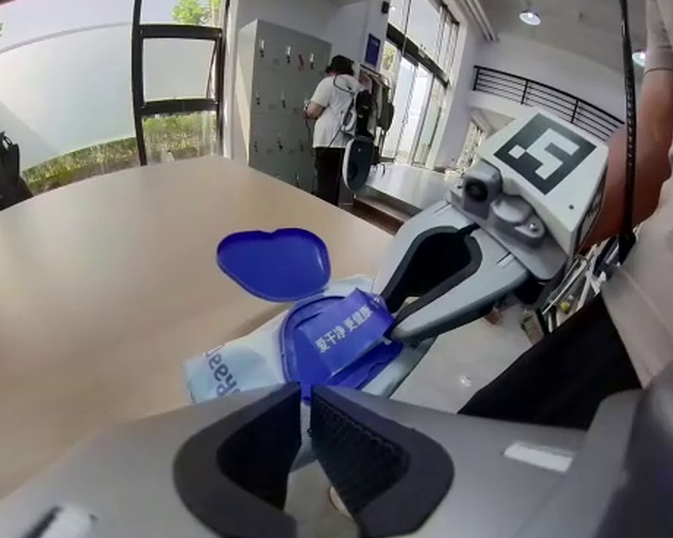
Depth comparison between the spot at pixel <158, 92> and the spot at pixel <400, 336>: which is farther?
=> The spot at pixel <158, 92>.
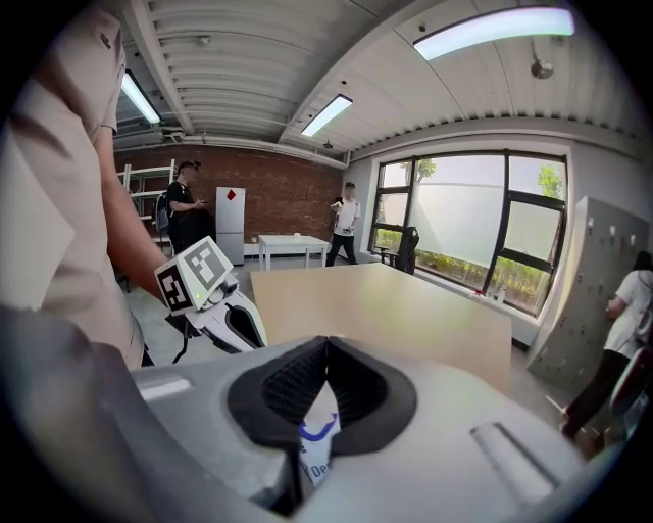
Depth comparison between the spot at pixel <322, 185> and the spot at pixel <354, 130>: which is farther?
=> The spot at pixel <322, 185>.
